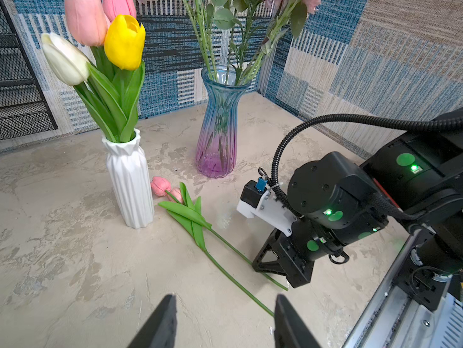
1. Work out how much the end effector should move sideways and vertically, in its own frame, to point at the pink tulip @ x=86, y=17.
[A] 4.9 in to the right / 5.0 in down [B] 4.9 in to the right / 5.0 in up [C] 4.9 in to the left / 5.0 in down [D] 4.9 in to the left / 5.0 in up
D
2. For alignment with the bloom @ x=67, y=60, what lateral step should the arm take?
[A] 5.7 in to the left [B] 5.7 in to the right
A
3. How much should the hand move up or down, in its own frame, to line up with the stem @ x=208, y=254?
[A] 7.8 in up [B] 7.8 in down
B
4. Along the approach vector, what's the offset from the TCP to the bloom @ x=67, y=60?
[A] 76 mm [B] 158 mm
B
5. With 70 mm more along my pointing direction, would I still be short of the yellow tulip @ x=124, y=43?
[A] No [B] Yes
B
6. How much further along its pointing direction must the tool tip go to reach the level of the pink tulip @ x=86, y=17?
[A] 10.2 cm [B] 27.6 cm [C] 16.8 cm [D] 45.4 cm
C
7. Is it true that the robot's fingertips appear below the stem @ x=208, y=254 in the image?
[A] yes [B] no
A
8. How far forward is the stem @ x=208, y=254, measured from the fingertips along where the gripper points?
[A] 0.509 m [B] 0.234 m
B
